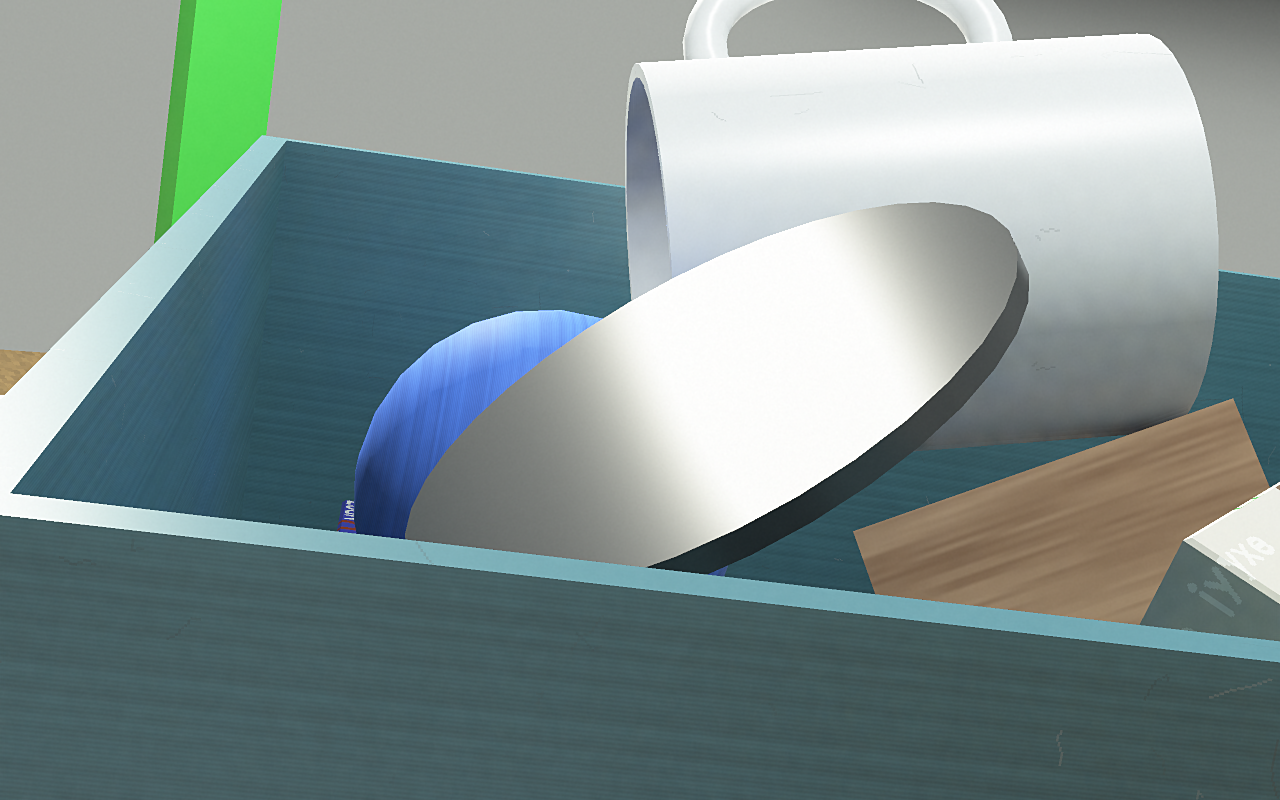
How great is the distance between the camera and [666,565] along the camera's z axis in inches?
10.49

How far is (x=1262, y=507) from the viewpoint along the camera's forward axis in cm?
34.3

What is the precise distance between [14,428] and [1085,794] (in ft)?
0.292

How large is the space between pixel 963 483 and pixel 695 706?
420mm

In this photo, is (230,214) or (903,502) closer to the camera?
(230,214)

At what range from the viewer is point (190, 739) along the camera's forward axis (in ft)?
0.500

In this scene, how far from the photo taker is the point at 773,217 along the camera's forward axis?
42.4 centimetres

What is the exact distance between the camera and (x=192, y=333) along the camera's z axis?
0.307m

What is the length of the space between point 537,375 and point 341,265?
205mm

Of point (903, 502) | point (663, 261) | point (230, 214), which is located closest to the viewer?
point (230, 214)

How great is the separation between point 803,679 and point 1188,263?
0.973ft

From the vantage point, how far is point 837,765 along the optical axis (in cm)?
15.8

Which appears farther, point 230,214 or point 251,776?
point 230,214

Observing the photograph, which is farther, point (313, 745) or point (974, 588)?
point (974, 588)

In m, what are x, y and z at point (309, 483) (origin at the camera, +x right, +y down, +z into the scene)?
(-0.084, 0.021, 0.549)

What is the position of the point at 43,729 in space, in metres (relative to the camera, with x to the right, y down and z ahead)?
(-0.042, 0.023, 0.151)

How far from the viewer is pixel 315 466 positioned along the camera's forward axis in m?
0.548

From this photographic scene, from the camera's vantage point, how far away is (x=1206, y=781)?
0.162m

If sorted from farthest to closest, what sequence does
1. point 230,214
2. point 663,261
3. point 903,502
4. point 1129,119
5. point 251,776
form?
point 903,502 → point 663,261 → point 1129,119 → point 230,214 → point 251,776

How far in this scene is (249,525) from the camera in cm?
15.5

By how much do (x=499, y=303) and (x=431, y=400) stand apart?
192 mm

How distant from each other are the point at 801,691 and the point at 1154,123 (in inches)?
11.96

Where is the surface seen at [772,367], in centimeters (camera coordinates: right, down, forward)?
(1.8, -0.5, 30.2)
